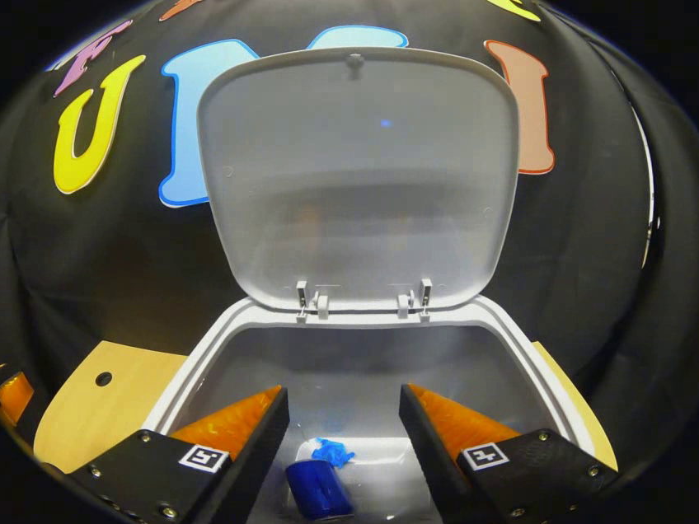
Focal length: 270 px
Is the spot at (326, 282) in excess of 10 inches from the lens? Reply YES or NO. NO
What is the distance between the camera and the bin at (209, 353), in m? 0.142 metres
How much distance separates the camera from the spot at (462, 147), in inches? 4.9 inches
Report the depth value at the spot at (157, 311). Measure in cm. 39.0 centimetres
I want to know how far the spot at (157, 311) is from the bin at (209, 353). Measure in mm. 367 millimetres
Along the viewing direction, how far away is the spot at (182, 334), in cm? 42.0 centimetres
